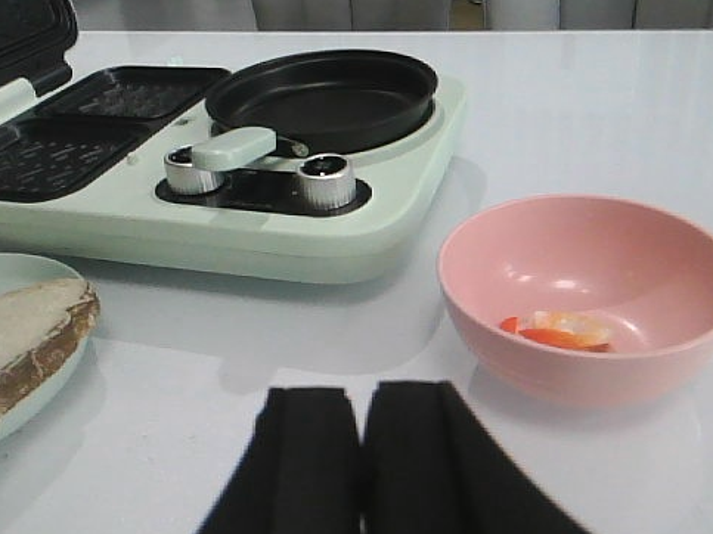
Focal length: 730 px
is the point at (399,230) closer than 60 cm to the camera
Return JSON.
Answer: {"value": true}
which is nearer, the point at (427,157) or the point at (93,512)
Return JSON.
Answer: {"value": "point at (93,512)"}
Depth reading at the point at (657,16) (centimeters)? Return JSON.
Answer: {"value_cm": 119}
